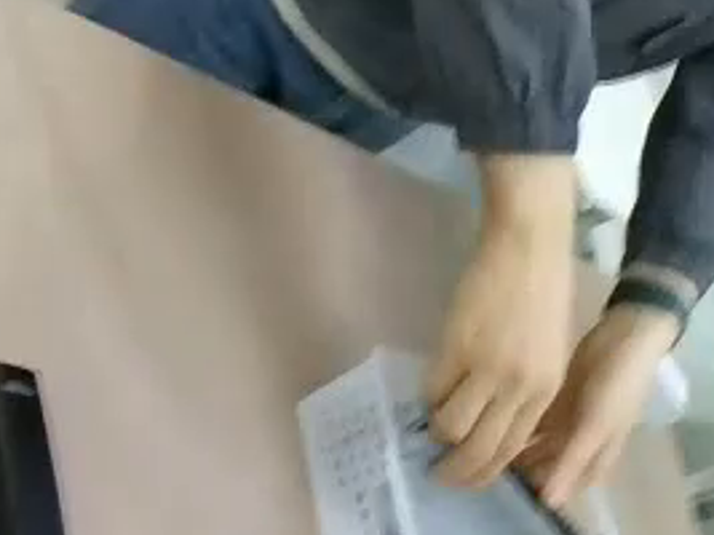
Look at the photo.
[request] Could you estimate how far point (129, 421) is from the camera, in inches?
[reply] 20.2
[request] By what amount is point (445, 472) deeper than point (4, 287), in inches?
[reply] 3.7
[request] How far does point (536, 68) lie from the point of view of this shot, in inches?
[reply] 20.8
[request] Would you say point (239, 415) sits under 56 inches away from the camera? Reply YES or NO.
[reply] YES
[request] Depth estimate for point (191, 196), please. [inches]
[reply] 24.8
